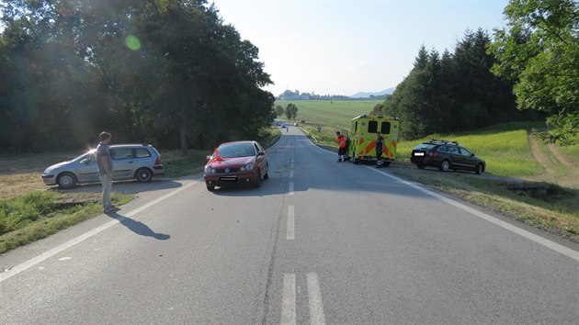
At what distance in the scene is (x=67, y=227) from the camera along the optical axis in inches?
326

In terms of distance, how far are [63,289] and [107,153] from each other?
19.6 ft

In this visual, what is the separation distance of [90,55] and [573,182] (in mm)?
41907

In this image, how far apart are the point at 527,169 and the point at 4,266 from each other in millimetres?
31286

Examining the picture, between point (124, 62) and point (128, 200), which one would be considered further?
point (124, 62)

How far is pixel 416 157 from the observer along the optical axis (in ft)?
78.1

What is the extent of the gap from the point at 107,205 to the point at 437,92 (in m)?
60.0

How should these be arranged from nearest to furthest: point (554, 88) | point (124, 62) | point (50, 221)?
1. point (50, 221)
2. point (554, 88)
3. point (124, 62)

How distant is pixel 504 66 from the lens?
650 inches

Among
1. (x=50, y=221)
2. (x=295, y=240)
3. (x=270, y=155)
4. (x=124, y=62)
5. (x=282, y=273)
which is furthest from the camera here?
(x=270, y=155)

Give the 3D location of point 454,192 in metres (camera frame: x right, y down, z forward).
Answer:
(4.69, 0.85, 11.67)

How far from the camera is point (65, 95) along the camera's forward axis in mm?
38156

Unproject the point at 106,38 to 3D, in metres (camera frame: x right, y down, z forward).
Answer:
(-16.54, -11.24, 37.03)

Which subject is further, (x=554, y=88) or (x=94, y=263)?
(x=554, y=88)

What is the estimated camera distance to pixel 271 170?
20.3m

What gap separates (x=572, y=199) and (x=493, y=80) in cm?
5207

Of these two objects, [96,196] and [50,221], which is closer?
[50,221]

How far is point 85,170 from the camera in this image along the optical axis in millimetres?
16031

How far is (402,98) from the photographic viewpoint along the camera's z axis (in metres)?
66.8

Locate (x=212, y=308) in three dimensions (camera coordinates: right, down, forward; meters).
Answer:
(-0.75, 1.43, 4.02)

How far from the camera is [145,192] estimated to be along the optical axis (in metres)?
13.8

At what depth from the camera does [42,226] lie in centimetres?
812

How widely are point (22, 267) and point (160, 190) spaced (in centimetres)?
864
